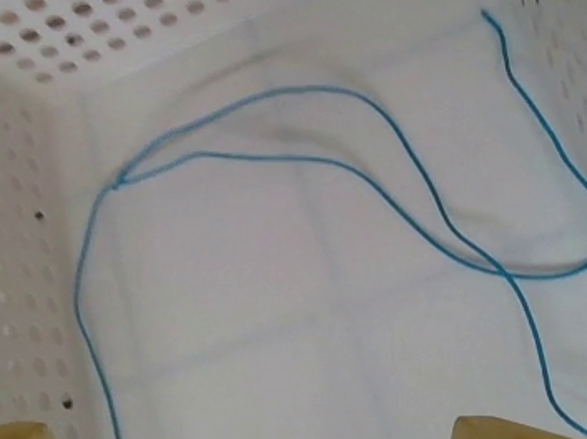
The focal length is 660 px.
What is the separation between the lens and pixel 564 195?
0.880ft

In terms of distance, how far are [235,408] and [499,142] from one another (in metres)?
0.159

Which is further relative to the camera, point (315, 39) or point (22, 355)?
point (315, 39)

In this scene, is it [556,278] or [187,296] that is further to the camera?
[187,296]

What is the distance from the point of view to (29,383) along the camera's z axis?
263mm

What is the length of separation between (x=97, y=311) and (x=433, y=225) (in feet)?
0.528

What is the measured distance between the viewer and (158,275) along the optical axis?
0.308m

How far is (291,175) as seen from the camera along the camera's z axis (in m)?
0.301

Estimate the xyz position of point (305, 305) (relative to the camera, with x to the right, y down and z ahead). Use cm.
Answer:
(0.5, 3.7, 28.6)

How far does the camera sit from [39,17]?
0.902 ft

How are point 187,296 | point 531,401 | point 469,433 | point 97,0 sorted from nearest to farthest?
1. point 469,433
2. point 531,401
3. point 97,0
4. point 187,296

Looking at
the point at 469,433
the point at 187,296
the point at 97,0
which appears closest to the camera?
the point at 469,433

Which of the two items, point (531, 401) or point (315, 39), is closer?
point (531, 401)

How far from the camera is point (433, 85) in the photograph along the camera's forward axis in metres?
0.293

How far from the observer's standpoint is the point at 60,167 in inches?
12.68

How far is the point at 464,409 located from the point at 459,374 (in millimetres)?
13

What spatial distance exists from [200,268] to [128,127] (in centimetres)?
8.4

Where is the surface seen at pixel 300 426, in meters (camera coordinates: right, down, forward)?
(0.002, 0.086, 0.275)

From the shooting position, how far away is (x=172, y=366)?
0.297 metres

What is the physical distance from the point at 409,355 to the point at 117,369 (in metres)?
0.134

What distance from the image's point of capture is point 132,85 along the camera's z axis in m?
0.328

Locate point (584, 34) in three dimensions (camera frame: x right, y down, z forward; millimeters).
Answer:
(97, -62, 226)

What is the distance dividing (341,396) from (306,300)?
0.140 feet
